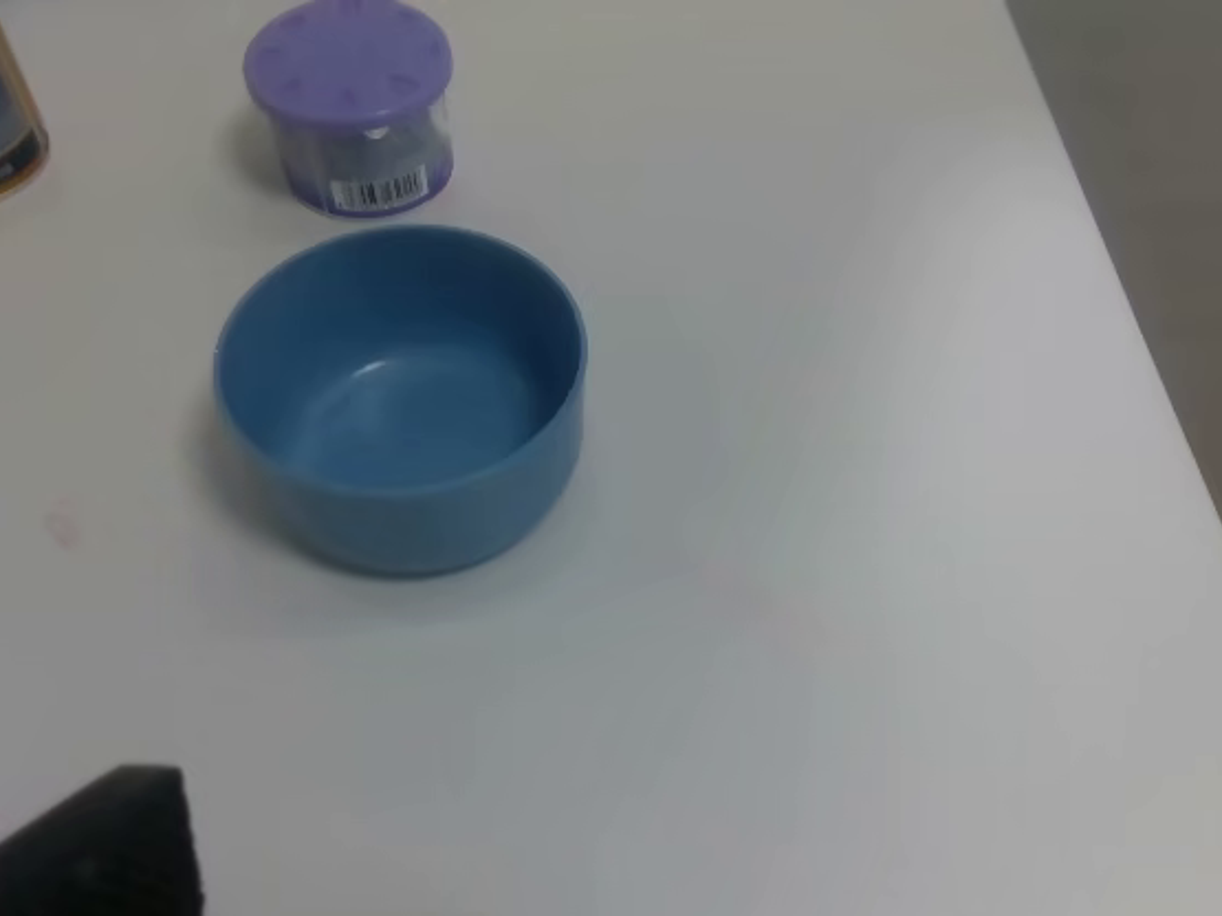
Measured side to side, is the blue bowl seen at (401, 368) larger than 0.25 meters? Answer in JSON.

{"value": false}

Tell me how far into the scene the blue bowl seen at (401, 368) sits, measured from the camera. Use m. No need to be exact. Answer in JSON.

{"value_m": 0.48}

